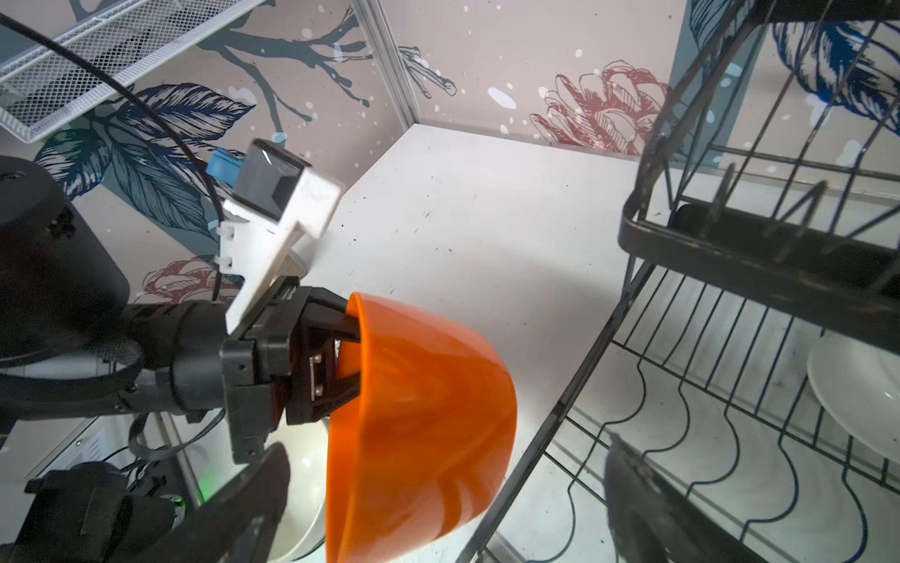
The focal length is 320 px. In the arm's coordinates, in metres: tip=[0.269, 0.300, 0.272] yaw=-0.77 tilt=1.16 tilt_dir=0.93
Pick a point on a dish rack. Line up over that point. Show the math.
Dish rack: at (764, 262)
Spot straight below the gripper: (487, 489)
Gap right in the picture: about 0.113 m
Gap up in the picture: about 0.051 m
Picture right, in the arm's axes = (cos(yaw), sin(yaw)) = (cos(-0.77), sin(-0.77)) = (0.718, -0.696)
Picture up, in the arm's axes = (-sin(yaw), cos(yaw)) = (0.696, 0.718)
Move = gap right * picture right + gap up * picture up = 0.113 * (0.718, -0.696) + 0.051 * (0.696, 0.718) = (0.117, -0.042) m
Goal = tip + move = (0.269, 0.300) + (0.117, -0.042) = (0.386, 0.258) m
Length of the move = sqrt(0.117^2 + (-0.042)^2) = 0.124 m
Lined up already (within 0.02 m)? 0.124 >= 0.02, so no
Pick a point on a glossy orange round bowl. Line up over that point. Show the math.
Glossy orange round bowl: at (420, 440)
Spot straight below the gripper: (487, 489)
Gap right in the picture: about -0.019 m
Gap up in the picture: about 0.012 m
Picture right, in the arm's axes = (cos(yaw), sin(yaw)) = (cos(-0.77), sin(-0.77)) = (0.718, -0.696)
Picture up, in the arm's axes = (-sin(yaw), cos(yaw)) = (0.696, 0.718)
Move = gap right * picture right + gap up * picture up = -0.019 * (0.718, -0.696) + 0.012 * (0.696, 0.718) = (-0.005, 0.022) m
Goal = tip + move = (0.269, 0.300) + (-0.005, 0.022) = (0.264, 0.322) m
Length of the move = sqrt((-0.005)^2 + 0.022^2) = 0.023 m
Lined up already (within 0.02 m)? 0.023 >= 0.02, so no
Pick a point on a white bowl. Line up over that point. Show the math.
White bowl: at (311, 477)
Spot straight below the gripper: (487, 489)
Gap right in the picture: about -0.233 m
Gap up in the picture: about 0.038 m
Picture right, in the arm's axes = (cos(yaw), sin(yaw)) = (cos(-0.77), sin(-0.77)) = (0.718, -0.696)
Picture up, in the arm's axes = (-sin(yaw), cos(yaw)) = (0.696, 0.718)
Move = gap right * picture right + gap up * picture up = -0.233 * (0.718, -0.696) + 0.038 * (0.696, 0.718) = (-0.141, 0.189) m
Goal = tip + move = (0.269, 0.300) + (-0.141, 0.189) = (0.128, 0.489) m
Length of the move = sqrt((-0.141)^2 + 0.189^2) = 0.236 m
Lined up already (within 0.02 m)? 0.236 >= 0.02, so no
